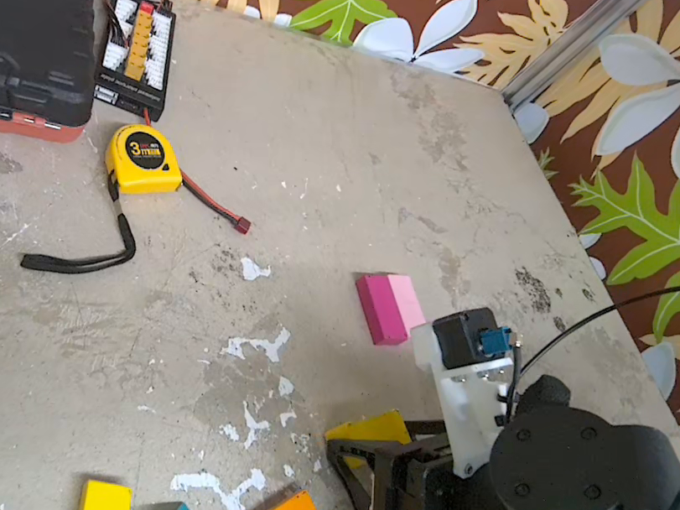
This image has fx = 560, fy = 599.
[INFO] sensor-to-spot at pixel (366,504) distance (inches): 15.7
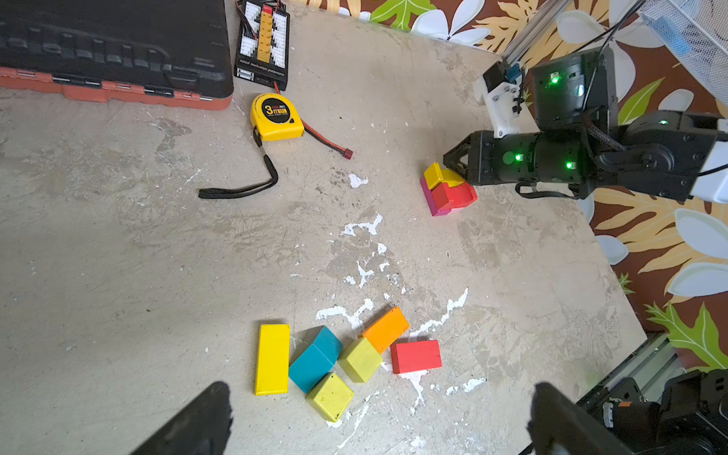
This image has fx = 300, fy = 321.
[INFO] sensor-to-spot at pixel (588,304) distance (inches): 21.3
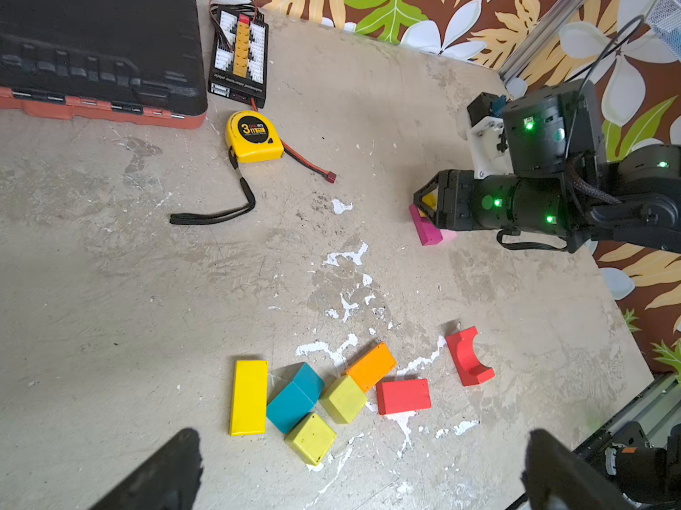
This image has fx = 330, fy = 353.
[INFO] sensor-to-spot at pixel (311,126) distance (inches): 18.4
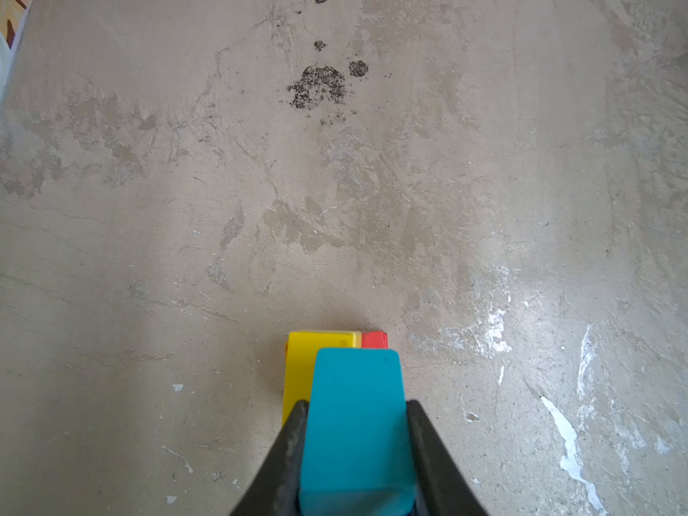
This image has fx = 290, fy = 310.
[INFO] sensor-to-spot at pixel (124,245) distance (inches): 10.5
